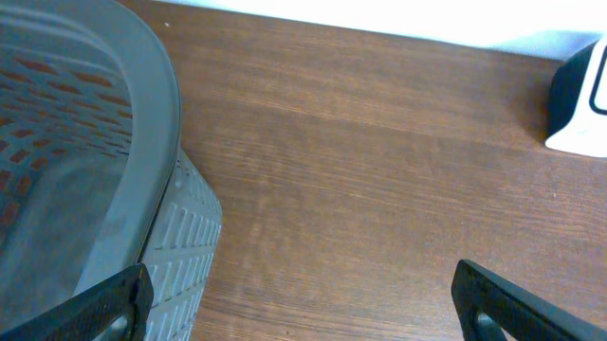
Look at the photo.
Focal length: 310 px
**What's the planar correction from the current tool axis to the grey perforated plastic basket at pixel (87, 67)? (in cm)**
13.8 centimeters left, then 4.6 centimeters up

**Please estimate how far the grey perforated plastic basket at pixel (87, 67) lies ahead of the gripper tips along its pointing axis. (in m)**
0.133 meters

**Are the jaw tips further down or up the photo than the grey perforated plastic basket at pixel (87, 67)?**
down

